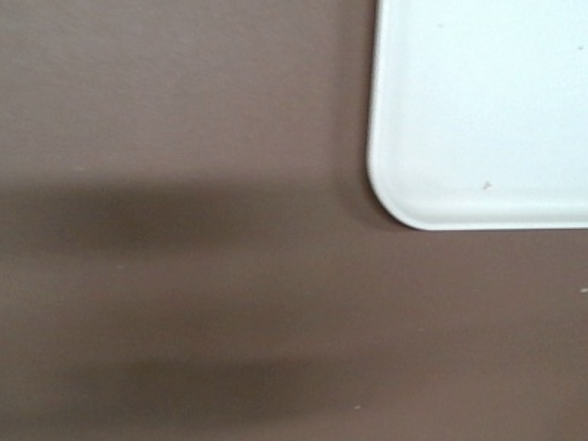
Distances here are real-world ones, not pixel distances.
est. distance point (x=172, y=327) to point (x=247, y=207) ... 63 mm
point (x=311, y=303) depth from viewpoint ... 268 mm
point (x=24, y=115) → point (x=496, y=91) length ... 203 mm
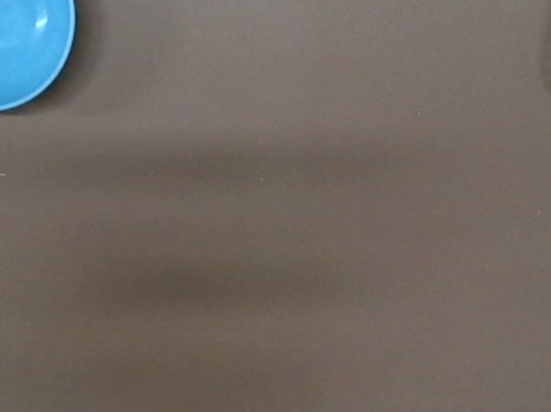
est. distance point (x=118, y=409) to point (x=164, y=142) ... 249 mm
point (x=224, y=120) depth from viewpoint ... 520 mm
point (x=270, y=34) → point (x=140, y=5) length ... 98 mm
